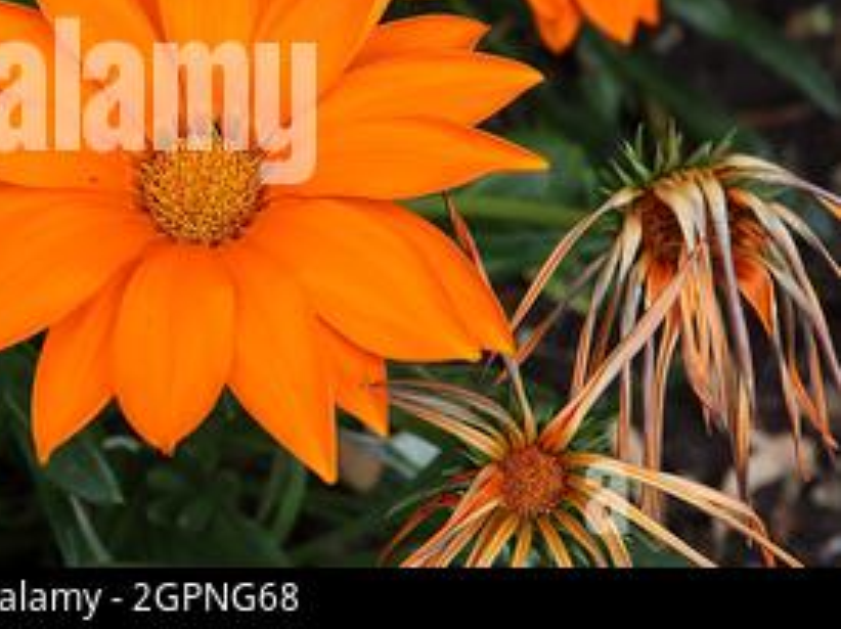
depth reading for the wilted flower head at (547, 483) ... 14.1 inches.
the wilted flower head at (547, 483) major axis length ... 2.1 inches.
